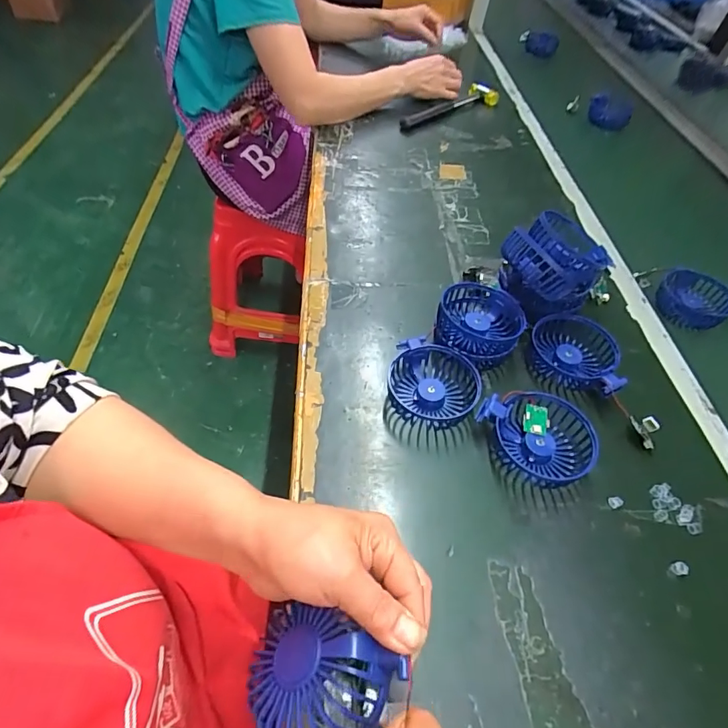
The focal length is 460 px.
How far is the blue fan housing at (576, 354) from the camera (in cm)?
49.6
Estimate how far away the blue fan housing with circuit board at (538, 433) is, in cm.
43.5
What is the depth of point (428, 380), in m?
0.45
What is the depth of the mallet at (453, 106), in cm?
89.9
